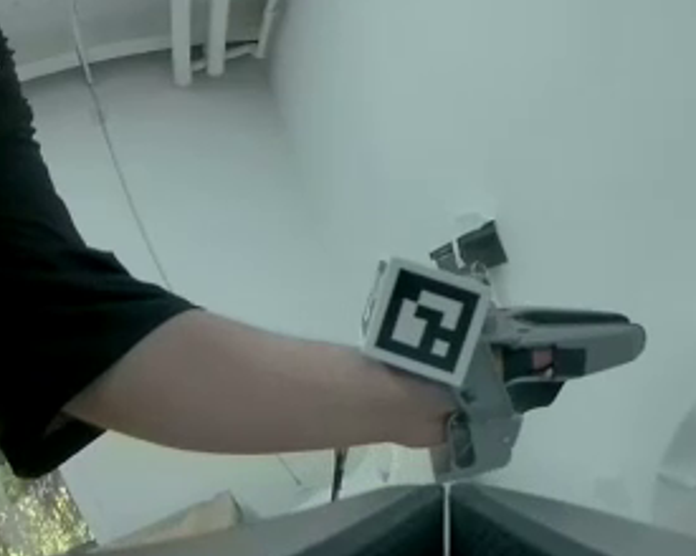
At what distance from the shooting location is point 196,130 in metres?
1.85

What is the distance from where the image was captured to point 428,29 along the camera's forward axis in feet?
2.82

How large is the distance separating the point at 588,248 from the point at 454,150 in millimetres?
423

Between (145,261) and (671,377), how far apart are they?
1.88 m

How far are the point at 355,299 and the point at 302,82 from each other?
38.64 inches

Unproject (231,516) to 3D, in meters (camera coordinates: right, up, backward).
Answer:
(-0.417, -0.779, -1.160)

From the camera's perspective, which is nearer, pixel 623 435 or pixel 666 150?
pixel 666 150

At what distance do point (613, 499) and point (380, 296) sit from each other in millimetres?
951

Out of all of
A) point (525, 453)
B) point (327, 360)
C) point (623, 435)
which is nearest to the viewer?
point (327, 360)

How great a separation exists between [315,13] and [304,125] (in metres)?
0.48

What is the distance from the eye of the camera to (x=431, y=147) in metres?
0.98

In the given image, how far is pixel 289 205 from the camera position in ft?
6.07

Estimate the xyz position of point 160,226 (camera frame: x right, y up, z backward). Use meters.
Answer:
(-0.845, 0.232, -1.709)

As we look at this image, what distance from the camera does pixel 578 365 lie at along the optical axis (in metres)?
0.21

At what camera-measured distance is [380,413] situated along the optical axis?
0.25 m

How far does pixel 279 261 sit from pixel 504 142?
1.23 meters

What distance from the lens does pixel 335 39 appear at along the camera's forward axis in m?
1.28

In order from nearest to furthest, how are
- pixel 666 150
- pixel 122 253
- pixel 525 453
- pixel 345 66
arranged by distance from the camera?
1. pixel 666 150
2. pixel 525 453
3. pixel 345 66
4. pixel 122 253

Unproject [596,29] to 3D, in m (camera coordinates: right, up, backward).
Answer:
(0.399, 0.442, -0.501)

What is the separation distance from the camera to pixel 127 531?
135.5 centimetres

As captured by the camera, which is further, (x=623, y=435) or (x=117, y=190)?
(x=117, y=190)

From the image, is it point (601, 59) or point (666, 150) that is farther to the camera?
point (601, 59)

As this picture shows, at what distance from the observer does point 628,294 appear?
57.7 cm
